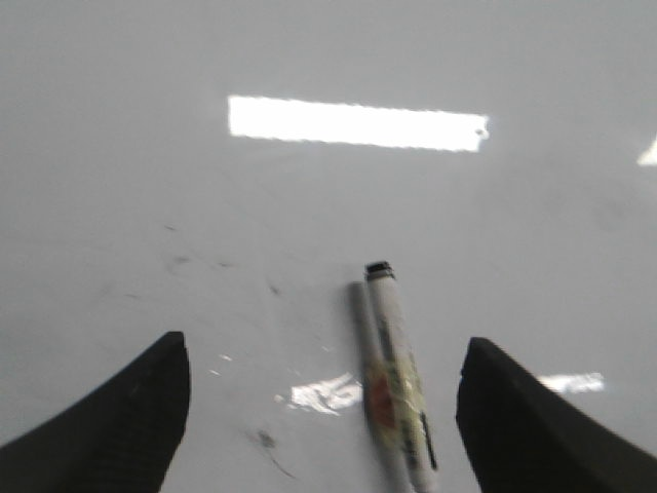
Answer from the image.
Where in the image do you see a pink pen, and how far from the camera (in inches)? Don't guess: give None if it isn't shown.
None
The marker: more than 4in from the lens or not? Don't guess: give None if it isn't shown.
yes
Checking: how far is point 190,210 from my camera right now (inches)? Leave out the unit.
10.3
